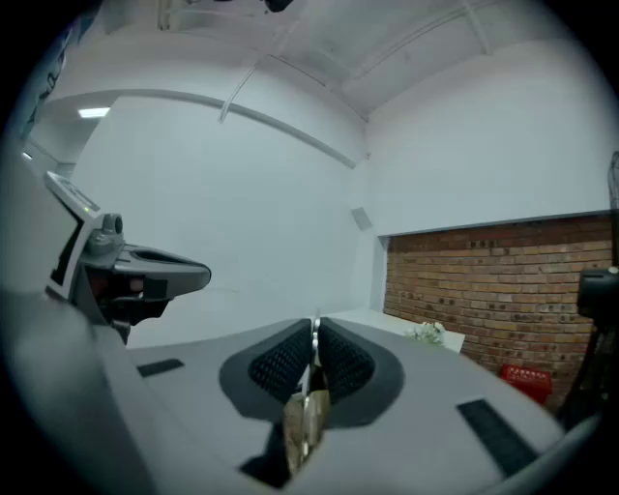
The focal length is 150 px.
The depth of pixel (x=272, y=203) is 0.961 m.
Of pixel (x=333, y=113) and pixel (x=404, y=146), nearest the camera position is pixel (x=404, y=146).
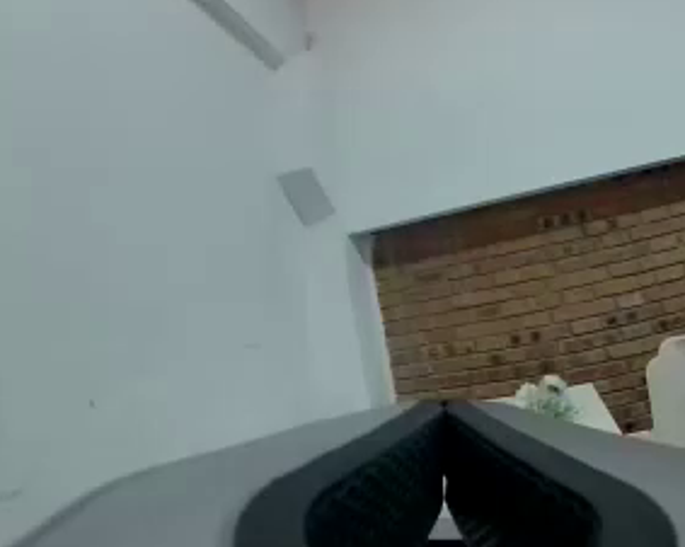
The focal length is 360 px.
The depth of pixel (x=674, y=148) is 0.886 m.
Of pixel (x=180, y=432) and pixel (x=412, y=361), nearest the camera position is pixel (x=180, y=432).
